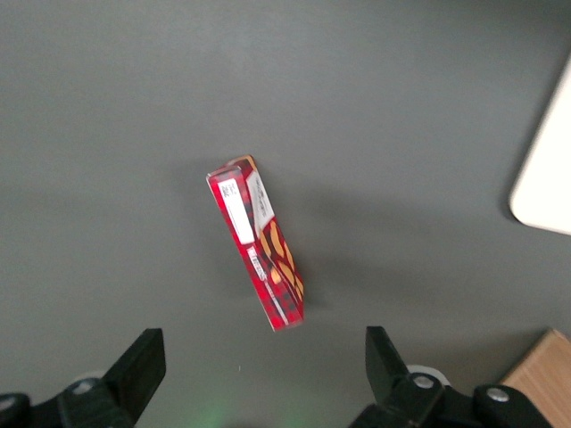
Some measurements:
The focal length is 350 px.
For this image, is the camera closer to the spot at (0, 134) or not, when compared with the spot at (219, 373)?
yes
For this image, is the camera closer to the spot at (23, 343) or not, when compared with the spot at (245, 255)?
no
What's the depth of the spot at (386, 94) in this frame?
Around 43.8 centimeters.
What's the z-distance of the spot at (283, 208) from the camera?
49.1 centimeters from the camera.
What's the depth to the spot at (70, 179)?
Estimated at 49.0 centimeters.
